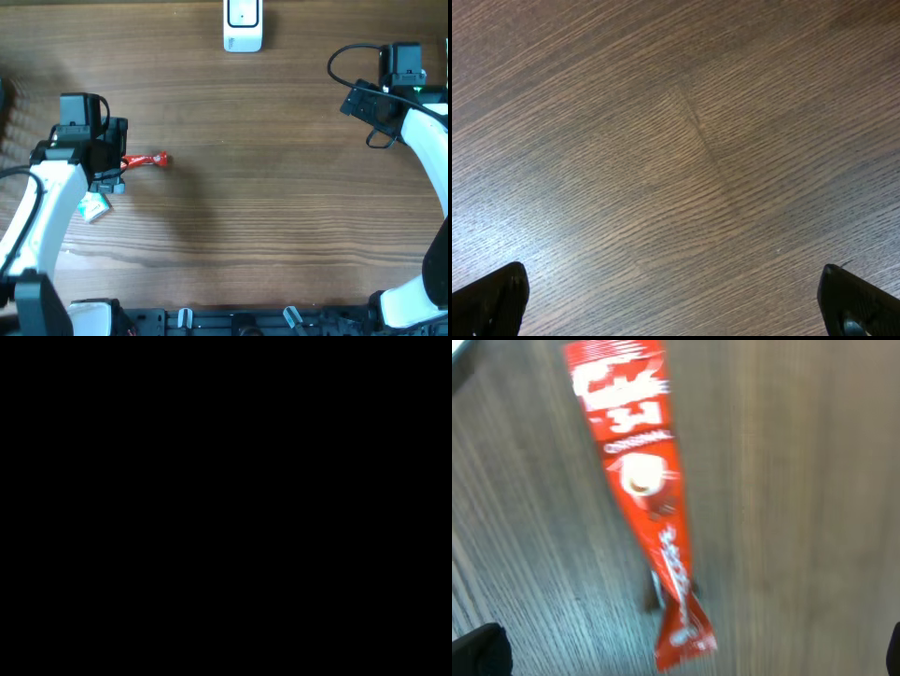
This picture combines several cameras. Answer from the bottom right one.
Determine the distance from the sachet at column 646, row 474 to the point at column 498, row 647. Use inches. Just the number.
3.6
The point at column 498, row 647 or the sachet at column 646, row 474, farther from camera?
sachet at column 646, row 474
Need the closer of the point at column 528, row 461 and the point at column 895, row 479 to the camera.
point at column 528, row 461
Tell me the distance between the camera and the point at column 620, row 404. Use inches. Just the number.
5.9
